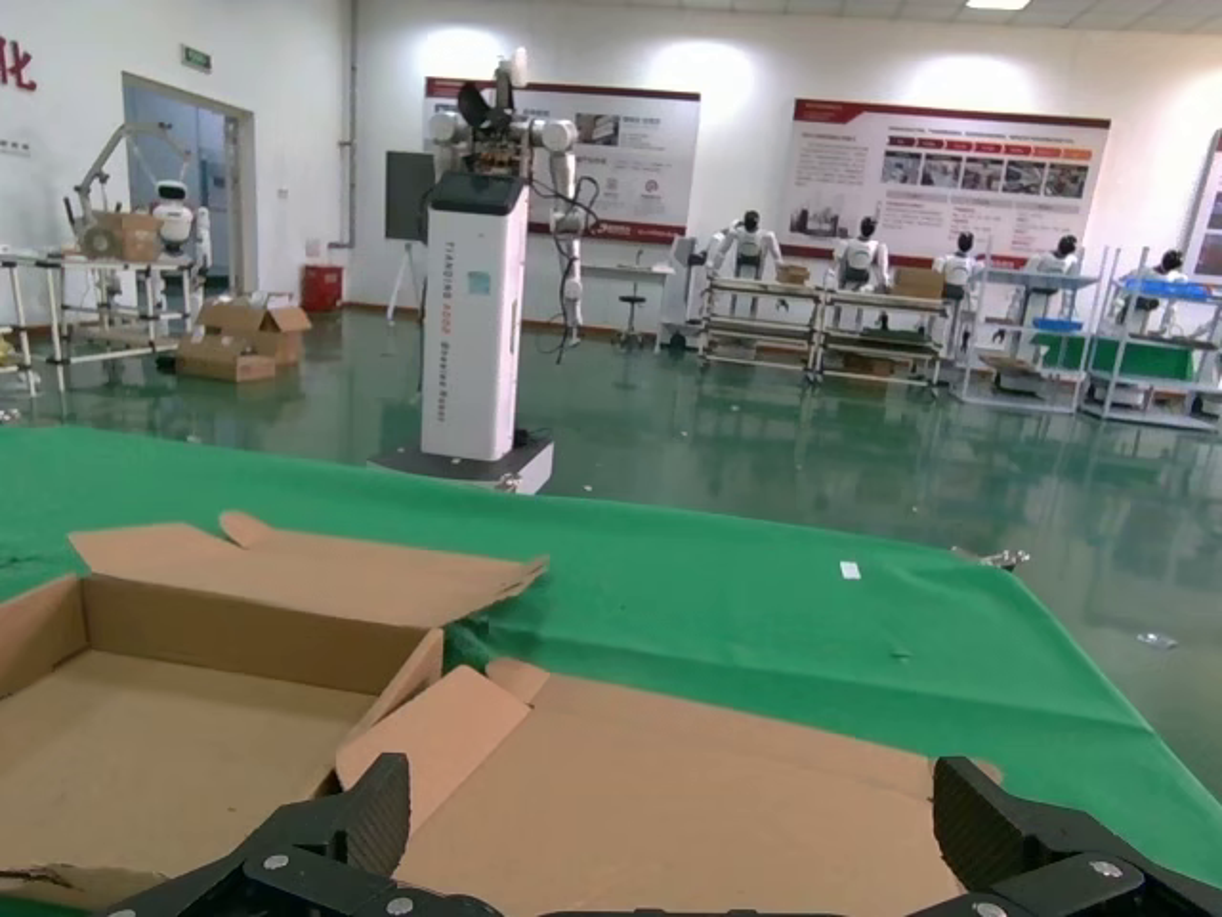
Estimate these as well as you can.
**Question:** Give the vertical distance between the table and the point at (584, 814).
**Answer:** 1.5 cm

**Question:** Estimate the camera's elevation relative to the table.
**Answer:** 27.6 cm

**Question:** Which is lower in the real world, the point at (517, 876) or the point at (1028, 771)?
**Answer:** The point at (1028, 771)

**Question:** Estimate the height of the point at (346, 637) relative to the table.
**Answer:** 3.1 cm

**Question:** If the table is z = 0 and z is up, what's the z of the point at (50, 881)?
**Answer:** 3.6 cm

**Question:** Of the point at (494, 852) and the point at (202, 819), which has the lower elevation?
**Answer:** The point at (202, 819)

